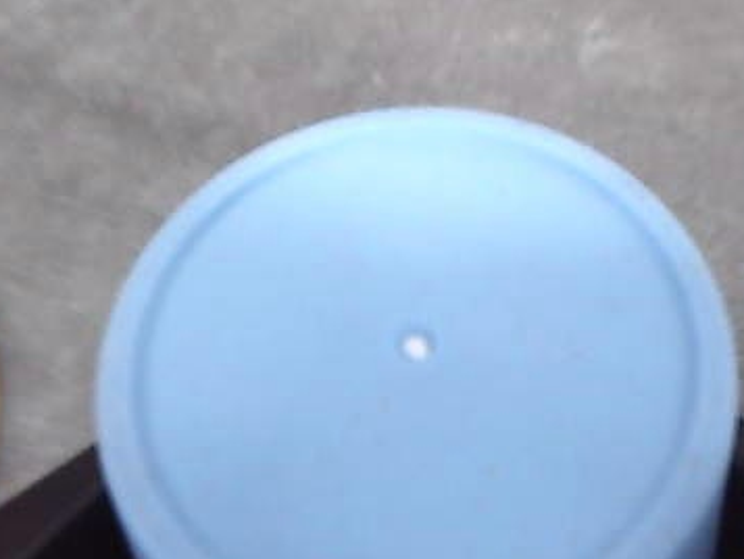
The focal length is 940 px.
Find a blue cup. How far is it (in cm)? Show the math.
Position in the image: (417, 395)
Opposite edges: (96, 410), (736, 410)
Apparent span = 736 − 96 = 640 px
Real span ≈ 5.5 cm
Depth = focal length × real span / apparent span = 940 × 5.5 / 640 = 8.1 cm
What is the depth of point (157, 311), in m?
0.087
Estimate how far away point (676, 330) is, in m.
0.082
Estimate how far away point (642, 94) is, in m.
0.253
